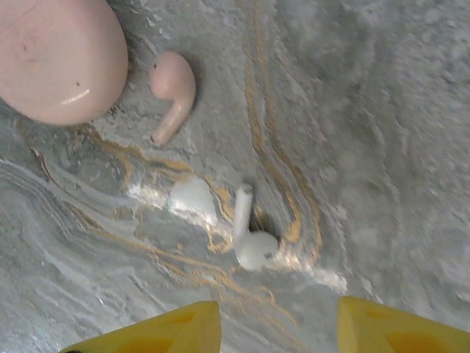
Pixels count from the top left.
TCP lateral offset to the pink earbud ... 0.034 meters to the left
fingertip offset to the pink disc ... 0.067 meters to the left, 0.067 meters up, 0.040 meters forward
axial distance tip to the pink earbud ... 0.043 meters
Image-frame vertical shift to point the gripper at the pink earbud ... Up
